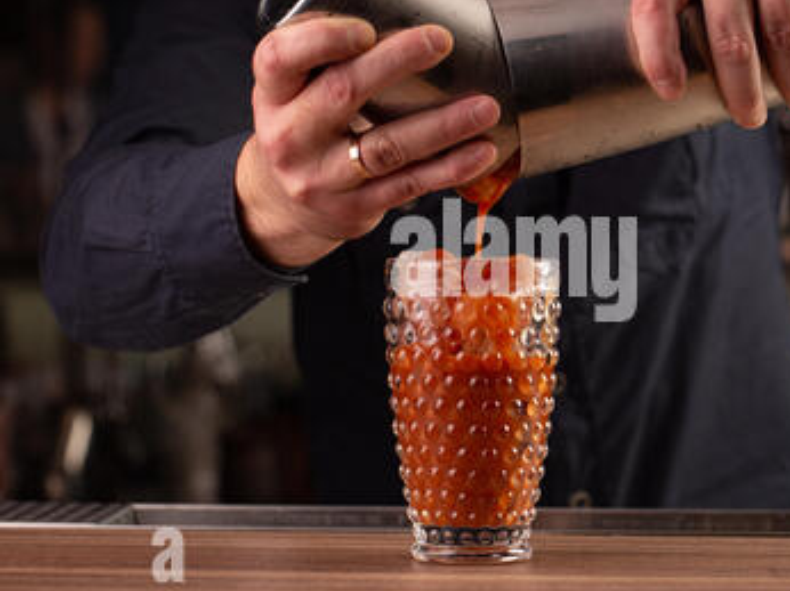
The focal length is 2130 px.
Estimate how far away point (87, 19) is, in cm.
225.0
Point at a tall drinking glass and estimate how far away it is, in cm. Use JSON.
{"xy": [471, 398], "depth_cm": 118.0}
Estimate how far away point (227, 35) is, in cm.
157.7
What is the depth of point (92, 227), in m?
1.463
